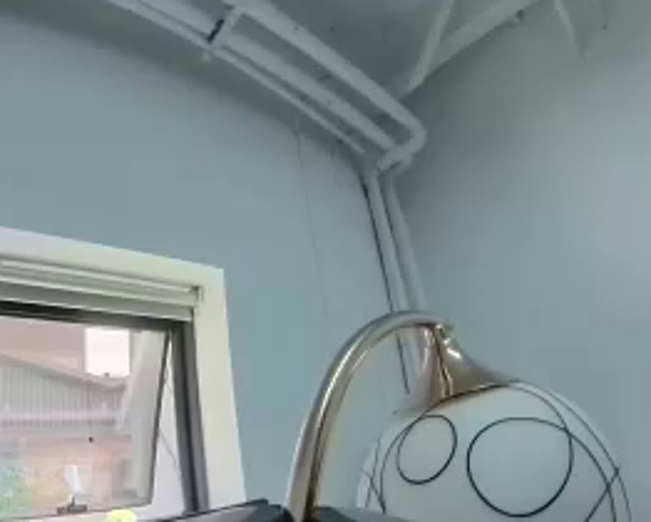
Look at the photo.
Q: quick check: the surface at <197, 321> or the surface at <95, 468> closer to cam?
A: The surface at <95, 468>.
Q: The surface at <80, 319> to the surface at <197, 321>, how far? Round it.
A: Around 16 in.
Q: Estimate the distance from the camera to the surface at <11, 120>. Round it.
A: Around 36 in.
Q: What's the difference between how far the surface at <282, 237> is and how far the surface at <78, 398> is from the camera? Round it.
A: Around 22 in.
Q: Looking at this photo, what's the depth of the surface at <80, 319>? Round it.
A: Around 43 in.
